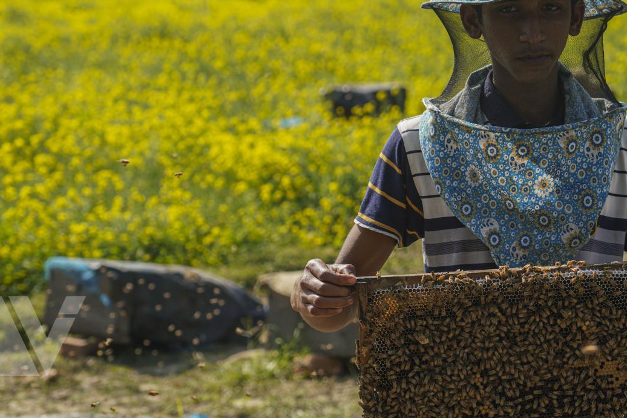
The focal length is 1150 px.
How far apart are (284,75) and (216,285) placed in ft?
30.9

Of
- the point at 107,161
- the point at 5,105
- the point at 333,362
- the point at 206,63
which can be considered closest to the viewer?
the point at 333,362

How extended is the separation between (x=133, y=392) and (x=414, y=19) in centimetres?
1620

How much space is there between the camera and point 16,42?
2029 centimetres

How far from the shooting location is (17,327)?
7954 millimetres

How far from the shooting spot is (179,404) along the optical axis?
657 centimetres

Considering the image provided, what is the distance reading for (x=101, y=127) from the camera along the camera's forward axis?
42.9 feet

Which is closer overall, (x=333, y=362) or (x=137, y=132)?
(x=333, y=362)

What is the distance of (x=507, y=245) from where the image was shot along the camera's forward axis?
2.34 meters

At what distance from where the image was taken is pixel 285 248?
9442 millimetres

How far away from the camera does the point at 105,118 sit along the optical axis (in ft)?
44.3

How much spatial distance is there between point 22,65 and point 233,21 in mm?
5255

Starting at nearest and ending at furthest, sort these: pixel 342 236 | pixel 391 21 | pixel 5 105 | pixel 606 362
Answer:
pixel 606 362 → pixel 342 236 → pixel 5 105 → pixel 391 21

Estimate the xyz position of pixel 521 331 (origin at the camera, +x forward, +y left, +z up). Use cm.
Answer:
(229, -42, -25)

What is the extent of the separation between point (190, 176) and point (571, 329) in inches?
359

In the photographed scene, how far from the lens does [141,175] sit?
11196mm

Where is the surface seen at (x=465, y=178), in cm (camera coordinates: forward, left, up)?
(236, -31, 6)

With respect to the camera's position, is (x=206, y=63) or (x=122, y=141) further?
(x=206, y=63)

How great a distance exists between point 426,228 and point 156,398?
4.54m

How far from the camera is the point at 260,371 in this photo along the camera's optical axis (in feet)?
22.9

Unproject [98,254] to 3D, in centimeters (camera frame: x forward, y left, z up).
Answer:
(907, 166, -36)

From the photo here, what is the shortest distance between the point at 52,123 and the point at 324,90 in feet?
10.5

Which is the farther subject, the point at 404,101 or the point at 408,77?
the point at 408,77
